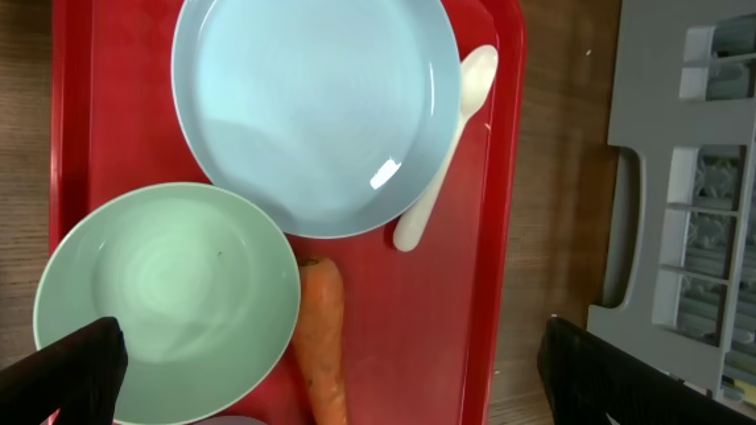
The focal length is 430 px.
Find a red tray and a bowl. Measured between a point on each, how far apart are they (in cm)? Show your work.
Red tray: pixel (421, 320), depth ≈ 32.4 cm
Bowl: pixel (174, 261), depth ≈ 24.2 cm
Difference across the image ≈ 16.7 cm
Depth difference = 32.4 - 24.2 = 8.2 cm
Straight-line distance = √(difference across the image² + depth difference²) = √(16.7² + 8.2²) = 18.6 cm
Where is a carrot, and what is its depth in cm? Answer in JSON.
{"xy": [315, 339], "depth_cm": 25.0}
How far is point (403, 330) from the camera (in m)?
0.318
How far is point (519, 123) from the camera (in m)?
0.325
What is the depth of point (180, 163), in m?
0.241
